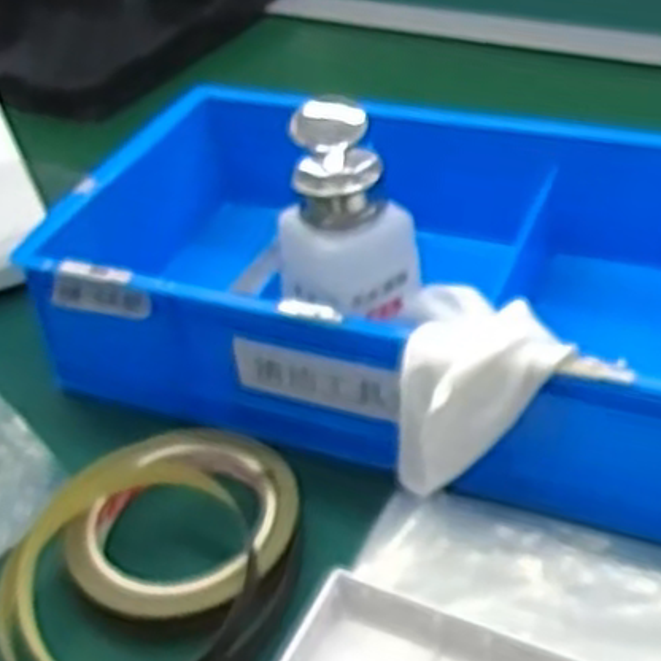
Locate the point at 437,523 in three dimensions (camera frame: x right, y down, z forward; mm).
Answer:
(43, 77, 438)

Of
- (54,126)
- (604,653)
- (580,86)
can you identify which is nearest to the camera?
(604,653)

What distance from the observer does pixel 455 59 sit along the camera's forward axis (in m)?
1.02

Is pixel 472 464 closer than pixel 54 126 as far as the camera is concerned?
Yes

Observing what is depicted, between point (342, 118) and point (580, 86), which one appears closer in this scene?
point (342, 118)

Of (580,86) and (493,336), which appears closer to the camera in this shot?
(493,336)

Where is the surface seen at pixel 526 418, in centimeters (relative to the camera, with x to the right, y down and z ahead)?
(7.7, 3.4, 42.0)

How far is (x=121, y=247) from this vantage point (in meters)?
0.59

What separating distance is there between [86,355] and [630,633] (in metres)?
0.28

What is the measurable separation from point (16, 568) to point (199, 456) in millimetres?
91

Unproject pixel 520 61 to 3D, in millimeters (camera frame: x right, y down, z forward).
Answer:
(192, -272, 1027)

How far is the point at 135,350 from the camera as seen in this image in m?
0.51

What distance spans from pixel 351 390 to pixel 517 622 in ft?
0.38

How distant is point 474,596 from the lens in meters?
0.42

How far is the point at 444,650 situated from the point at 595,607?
5.9cm

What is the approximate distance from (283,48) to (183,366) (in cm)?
55.0

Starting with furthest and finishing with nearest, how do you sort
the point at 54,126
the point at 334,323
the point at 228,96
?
the point at 54,126
the point at 228,96
the point at 334,323

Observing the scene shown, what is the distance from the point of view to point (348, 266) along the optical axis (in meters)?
0.45

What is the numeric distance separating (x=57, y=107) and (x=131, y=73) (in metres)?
0.08

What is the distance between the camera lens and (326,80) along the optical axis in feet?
3.29

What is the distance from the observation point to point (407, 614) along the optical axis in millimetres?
403

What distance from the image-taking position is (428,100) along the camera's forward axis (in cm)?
104.2

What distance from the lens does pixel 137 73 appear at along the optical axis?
0.87 meters
